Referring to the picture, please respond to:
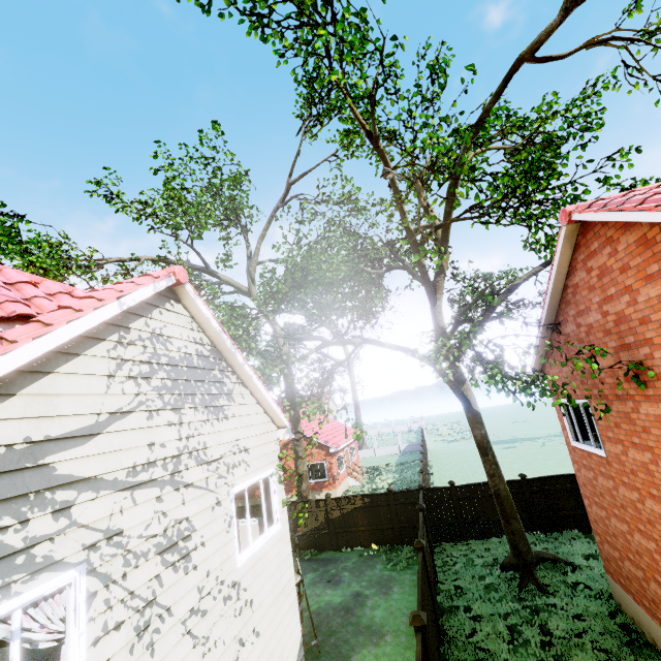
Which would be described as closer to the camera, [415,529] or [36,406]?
[36,406]

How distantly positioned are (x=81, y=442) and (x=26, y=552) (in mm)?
1102

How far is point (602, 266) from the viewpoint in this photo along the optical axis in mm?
6715

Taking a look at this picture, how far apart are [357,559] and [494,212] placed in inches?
599

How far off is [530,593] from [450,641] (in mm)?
3550

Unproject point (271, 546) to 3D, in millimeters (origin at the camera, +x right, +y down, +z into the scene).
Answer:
(-1358, 4949, 7559)

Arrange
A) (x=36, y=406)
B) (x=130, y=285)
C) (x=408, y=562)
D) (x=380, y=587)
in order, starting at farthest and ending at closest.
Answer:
(x=408, y=562) → (x=380, y=587) → (x=130, y=285) → (x=36, y=406)

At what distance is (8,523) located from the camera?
3.17 m

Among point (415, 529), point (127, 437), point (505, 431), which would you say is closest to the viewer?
point (127, 437)

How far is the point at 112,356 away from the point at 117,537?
7.60ft

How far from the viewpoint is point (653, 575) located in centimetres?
732

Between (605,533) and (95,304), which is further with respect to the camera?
(605,533)

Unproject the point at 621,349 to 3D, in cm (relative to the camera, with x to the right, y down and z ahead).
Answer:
(589, 39, 670)

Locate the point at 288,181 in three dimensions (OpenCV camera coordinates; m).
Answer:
(-2.55, -9.10, 20.16)

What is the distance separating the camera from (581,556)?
12.2m

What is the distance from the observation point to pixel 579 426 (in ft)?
34.3

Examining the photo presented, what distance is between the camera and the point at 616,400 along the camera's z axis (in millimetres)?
7270

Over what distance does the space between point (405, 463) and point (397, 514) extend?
19482 mm

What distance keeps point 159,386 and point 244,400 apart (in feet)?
8.66

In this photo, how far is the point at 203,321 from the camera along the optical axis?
6648 mm

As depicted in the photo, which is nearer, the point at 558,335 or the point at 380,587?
the point at 558,335

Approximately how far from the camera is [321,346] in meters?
11.3

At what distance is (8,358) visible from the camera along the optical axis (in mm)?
3215
